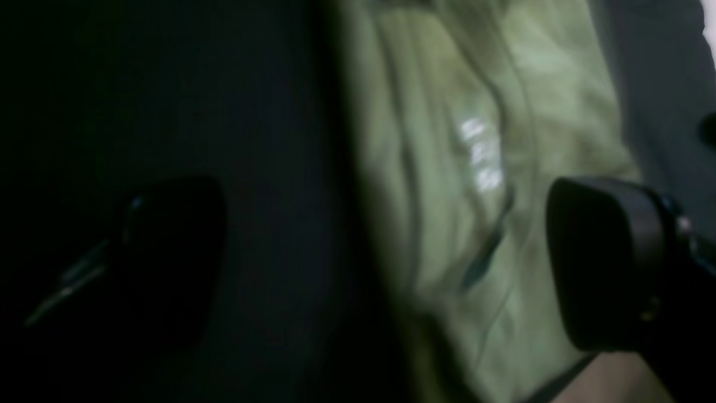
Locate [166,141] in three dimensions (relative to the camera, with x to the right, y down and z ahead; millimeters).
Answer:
(-62, -20, 143)

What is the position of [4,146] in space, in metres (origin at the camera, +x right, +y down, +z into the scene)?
(-0.096, -0.015, 0.121)

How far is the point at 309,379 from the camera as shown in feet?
0.472

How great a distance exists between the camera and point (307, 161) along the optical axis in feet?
0.547

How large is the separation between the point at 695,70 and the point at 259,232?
1.784 ft

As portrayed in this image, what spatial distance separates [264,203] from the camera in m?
0.154

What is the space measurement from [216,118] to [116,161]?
0.115 feet

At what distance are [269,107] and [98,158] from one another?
60 millimetres

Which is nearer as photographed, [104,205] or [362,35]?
[104,205]

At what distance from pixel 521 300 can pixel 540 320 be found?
19 millimetres

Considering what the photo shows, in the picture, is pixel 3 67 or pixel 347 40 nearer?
pixel 3 67

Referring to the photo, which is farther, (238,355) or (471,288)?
(471,288)

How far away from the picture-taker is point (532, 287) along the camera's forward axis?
217mm

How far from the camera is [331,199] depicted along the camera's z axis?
0.168 meters

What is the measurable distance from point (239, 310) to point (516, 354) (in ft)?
0.466

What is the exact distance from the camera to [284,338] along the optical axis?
14.4 cm

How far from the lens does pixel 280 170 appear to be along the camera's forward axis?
16.0 centimetres

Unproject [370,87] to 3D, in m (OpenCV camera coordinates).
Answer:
(0.006, -0.050, 0.186)

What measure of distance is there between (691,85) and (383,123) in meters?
0.443

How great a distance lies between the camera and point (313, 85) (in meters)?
0.177

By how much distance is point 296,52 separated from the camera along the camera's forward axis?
0.578 ft
